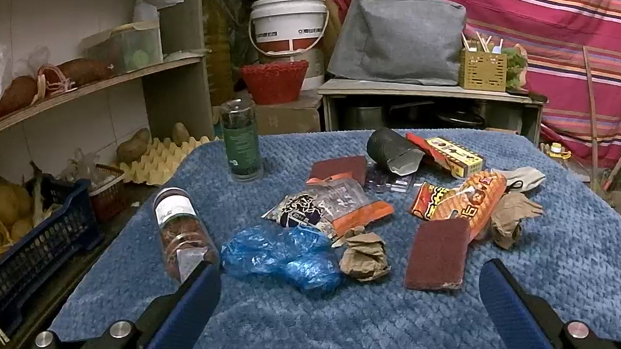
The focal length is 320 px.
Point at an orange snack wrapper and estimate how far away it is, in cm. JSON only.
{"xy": [461, 203], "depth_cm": 34.3}
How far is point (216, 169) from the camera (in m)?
0.530
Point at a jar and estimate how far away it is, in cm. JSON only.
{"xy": [181, 230], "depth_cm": 29.5}
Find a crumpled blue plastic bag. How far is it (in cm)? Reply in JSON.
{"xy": [282, 258], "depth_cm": 27.5}
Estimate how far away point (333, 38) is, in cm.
117.7
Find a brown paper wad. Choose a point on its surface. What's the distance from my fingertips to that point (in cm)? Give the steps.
Where the fingertips would meet: pixel (347, 258), depth: about 13.1 cm
Brown paper wad: pixel (363, 257), depth: about 28.0 cm
Forward = object depth - fingertip depth = 28.0 - 13.1 = 14.9 cm
Right of the fingertips: about 1.4 cm
Down from the fingertips: about 3.9 cm
Distance = sqrt(forward^2 + right^2 + down^2) = sqrt(14.9^2 + 1.4^2 + 3.9^2) = 15.5 cm
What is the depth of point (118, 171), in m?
0.584
